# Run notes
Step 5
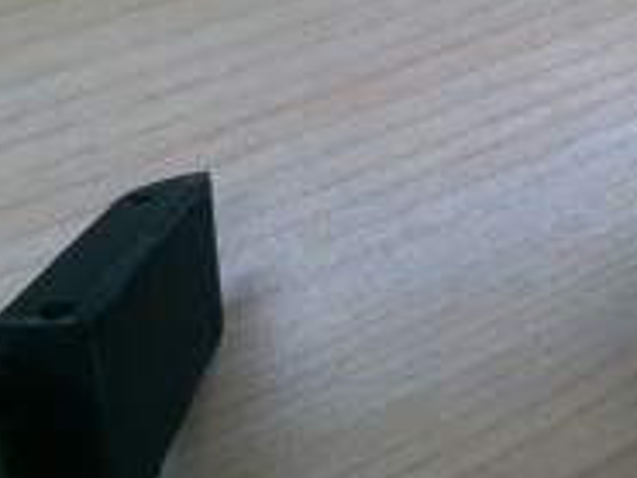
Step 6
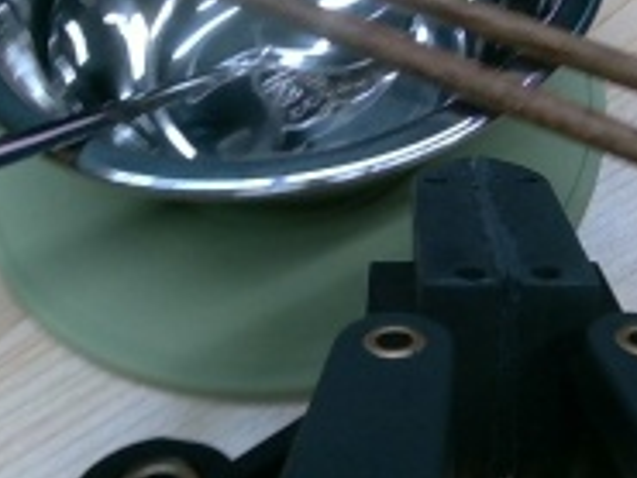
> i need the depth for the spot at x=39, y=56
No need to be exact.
I'd say 16 centimetres.
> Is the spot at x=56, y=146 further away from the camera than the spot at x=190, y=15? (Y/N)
N.
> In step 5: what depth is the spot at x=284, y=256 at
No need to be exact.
Looks like 11 centimetres.
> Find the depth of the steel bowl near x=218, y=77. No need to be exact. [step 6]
That's 17 centimetres.
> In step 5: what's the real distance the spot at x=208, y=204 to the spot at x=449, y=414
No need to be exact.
Roughly 4 centimetres in a straight line.
